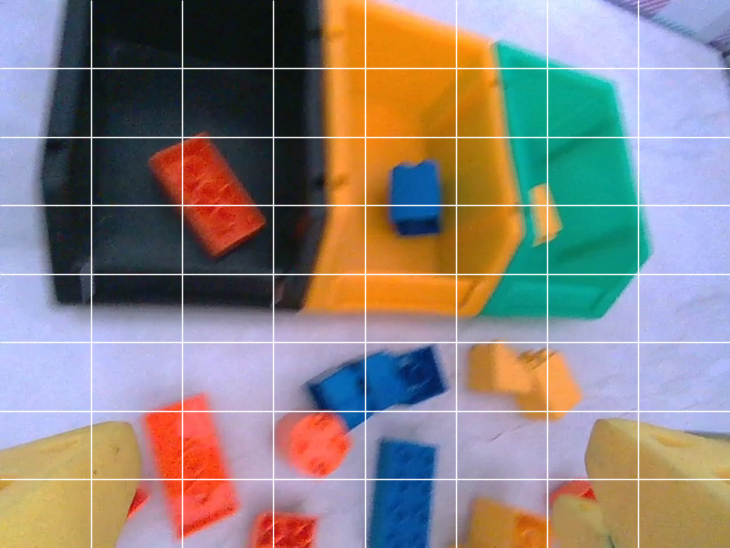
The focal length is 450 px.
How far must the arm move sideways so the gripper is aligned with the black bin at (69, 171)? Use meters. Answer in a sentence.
To line the gripper up with the black bin at (69, 171), it needs to move 0.118 m left.
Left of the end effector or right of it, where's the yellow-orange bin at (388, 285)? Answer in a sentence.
Compared with the jaws, the yellow-orange bin at (388, 285) is off to the right.
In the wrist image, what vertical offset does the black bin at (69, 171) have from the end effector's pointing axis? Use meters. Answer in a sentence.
In the gripper frame, the vertical correction needed to align with the black bin at (69, 171) is 0.031 m up.
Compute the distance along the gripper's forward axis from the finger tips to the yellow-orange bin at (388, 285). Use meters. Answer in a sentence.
The gripper's remaining advance to be level with the yellow-orange bin at (388, 285) is 0.163 m.
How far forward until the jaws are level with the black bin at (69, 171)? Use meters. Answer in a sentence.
Along the tool axis, the black bin at (69, 171) sits beyond the tool tip by 0.112 m.
